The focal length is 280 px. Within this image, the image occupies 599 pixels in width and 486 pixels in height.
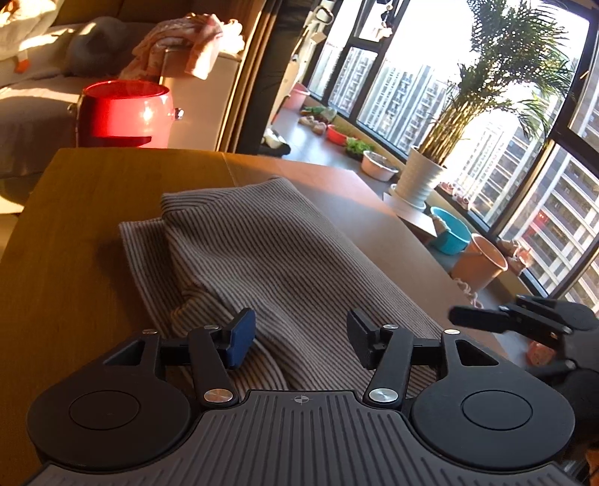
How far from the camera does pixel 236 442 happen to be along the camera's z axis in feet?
0.15

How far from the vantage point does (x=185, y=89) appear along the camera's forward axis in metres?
0.69

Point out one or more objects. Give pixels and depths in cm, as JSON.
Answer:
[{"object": "wooden counter", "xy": [75, 232], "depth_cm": 19.9}]

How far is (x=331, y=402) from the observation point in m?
0.06

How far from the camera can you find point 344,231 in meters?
0.36

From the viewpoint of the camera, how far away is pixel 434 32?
72.80 inches

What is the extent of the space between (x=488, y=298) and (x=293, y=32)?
192.8 centimetres

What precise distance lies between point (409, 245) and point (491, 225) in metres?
1.83

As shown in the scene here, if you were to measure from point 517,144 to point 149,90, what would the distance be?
7.164 feet

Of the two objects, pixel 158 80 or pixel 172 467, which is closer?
pixel 172 467

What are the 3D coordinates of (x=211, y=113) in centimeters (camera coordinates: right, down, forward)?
(-28.1, -42.2, 78.3)

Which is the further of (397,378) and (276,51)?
(276,51)

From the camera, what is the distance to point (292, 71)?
154.8cm

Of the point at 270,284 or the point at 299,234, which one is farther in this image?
the point at 299,234

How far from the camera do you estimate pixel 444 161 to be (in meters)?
1.75

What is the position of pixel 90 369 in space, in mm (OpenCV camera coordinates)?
(-63, 37, 61)

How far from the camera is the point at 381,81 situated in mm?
2562

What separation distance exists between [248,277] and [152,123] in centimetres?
50.7
